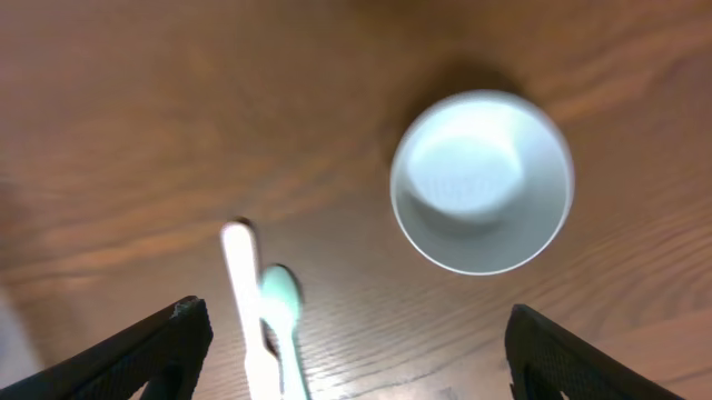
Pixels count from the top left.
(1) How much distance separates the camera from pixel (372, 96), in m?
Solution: 0.282m
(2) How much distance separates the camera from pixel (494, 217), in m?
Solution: 0.281m
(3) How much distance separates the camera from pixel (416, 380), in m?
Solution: 0.298m
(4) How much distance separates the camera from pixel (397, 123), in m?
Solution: 0.283m
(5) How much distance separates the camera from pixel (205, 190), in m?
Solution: 0.292m
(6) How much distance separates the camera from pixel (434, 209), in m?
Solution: 0.286m
